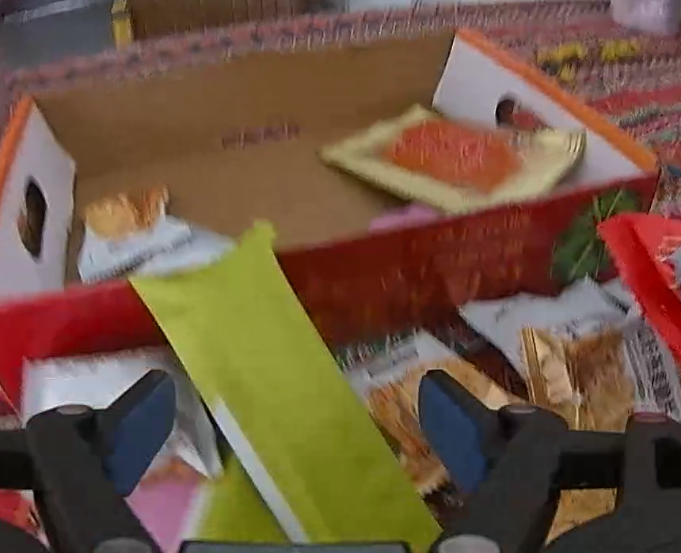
what depth is the open cardboard box located at (179, 105) at
(in inches) Round it.
Answer:
15 in
Compute the depth of the white-orange packet located at (139, 236) in camera coordinates. (in inches) Round it.
Answer:
13 in
Which is farther away in this picture, the surface at (378, 411) or the surface at (82, 120)?
Answer:
The surface at (82, 120)
What depth would a depth sensor at the camera report for the yellow-orange packet located at (452, 160), in inches? Round it.
Answer:
14 in
How far back from the surface at (131, 529) is the surface at (508, 19) along the optical axis, in inches? Round it.
Answer:
24 in
Figure out the depth difference between the surface at (354, 192) and the closer surface at (663, 378)
(in inches) Round it.
Answer:
6 in
Tell me the distance from the viewpoint to the surface at (660, 285). (in inches) Round it.
Answer:
6 in
